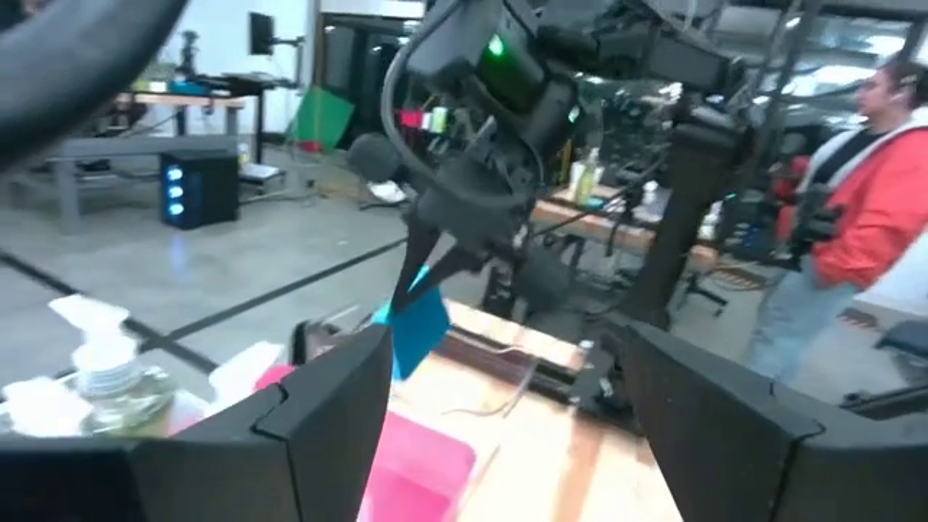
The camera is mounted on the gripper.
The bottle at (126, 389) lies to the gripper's left.
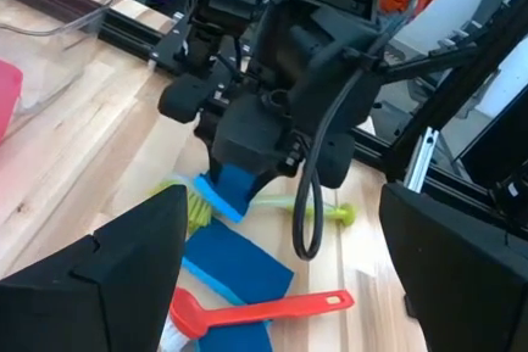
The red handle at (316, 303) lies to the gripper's right.
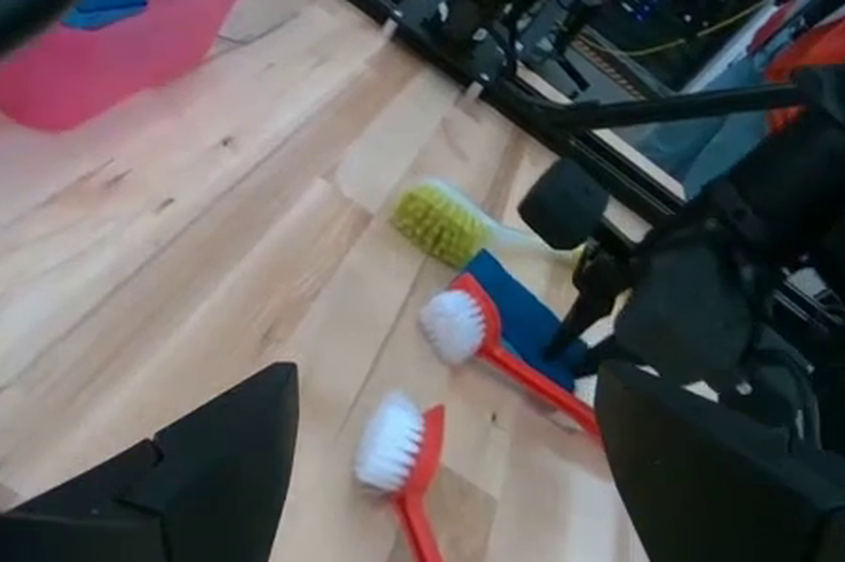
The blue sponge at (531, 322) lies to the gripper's right.
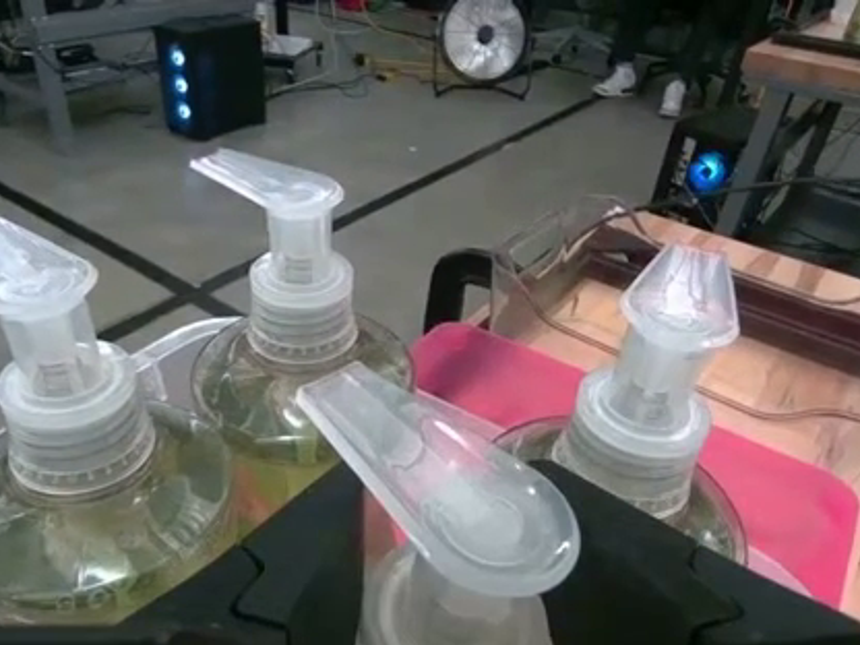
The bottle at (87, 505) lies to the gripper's left.
